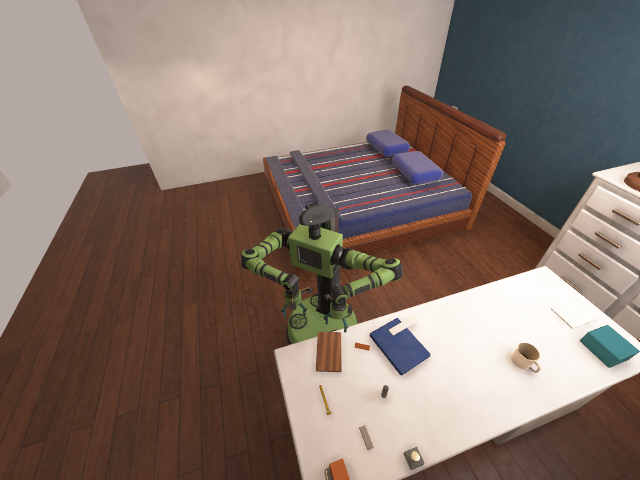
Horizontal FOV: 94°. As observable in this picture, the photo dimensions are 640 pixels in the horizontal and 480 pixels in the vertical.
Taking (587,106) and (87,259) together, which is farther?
(87,259)

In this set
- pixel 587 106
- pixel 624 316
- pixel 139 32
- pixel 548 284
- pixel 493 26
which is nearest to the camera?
pixel 548 284

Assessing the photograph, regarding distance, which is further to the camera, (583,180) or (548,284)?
(583,180)

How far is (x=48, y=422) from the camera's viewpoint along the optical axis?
2.03m

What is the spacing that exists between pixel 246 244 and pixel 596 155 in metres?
3.52

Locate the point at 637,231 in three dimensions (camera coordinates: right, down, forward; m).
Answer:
(2.160, -0.058, 2.025)

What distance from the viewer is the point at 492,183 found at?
12.961 feet

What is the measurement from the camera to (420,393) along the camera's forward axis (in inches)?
55.32

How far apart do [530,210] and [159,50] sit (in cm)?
457.7

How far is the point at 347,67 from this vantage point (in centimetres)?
397.4

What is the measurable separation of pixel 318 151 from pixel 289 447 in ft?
10.40

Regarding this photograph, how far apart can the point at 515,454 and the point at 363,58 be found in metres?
4.35

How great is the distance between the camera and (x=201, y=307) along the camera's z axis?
2.71m

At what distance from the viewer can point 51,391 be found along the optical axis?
7.166ft

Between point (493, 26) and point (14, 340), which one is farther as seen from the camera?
point (493, 26)

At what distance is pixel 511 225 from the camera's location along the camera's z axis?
3447 mm

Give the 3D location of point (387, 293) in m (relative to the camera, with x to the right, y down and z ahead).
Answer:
(0.627, 0.497, 2.766)

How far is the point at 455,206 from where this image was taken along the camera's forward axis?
3.10m

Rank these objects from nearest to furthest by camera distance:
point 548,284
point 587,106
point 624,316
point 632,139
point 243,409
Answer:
point 548,284 < point 243,409 < point 624,316 < point 632,139 < point 587,106

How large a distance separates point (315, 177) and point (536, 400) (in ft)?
8.63

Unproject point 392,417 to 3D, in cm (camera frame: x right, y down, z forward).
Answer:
(32.5, 79.5, 133.3)

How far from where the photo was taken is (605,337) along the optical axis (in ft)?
4.90

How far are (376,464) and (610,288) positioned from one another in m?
2.34
